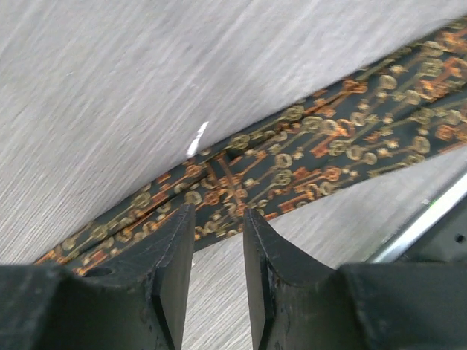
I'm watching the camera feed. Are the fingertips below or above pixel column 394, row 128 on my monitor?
below
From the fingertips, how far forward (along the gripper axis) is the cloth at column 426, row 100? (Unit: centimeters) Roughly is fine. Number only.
9
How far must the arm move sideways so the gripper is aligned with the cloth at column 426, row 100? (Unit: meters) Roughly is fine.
right: 0.14
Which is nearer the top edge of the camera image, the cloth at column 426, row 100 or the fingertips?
the cloth at column 426, row 100
